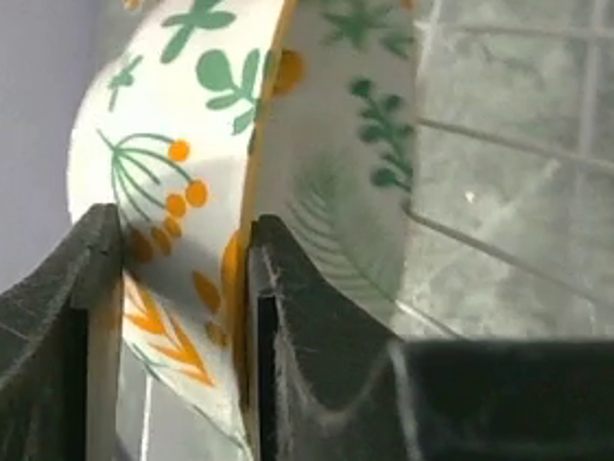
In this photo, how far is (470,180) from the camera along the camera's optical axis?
0.977ft

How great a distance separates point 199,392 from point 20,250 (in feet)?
2.793

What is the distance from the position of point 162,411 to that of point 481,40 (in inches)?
6.19

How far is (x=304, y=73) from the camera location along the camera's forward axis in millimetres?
204

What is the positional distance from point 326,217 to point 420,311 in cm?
12.7

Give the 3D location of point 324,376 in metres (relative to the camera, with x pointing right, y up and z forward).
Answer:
(0.001, -0.013, 0.079)

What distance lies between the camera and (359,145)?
21.2cm

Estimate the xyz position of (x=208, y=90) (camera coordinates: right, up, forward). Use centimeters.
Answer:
(-1.6, 2.3, 14.0)

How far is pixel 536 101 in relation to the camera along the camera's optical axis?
26.6 cm

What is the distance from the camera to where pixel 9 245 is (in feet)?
3.094

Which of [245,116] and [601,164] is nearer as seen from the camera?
[245,116]

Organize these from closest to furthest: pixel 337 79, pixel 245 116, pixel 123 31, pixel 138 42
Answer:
pixel 245 116
pixel 138 42
pixel 337 79
pixel 123 31

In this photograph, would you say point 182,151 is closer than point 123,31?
Yes

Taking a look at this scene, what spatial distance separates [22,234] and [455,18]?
29.43 inches

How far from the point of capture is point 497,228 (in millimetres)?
284

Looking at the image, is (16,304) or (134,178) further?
(134,178)

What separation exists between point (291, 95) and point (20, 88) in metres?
0.797

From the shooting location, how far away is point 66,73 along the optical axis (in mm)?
944

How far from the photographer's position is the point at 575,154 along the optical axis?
25.1 centimetres

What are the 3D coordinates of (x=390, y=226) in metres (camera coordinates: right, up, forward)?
(0.020, 0.002, 0.216)

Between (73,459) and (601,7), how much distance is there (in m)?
0.203

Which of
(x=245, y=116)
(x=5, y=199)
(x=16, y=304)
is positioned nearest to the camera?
(x=16, y=304)

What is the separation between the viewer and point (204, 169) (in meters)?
0.137
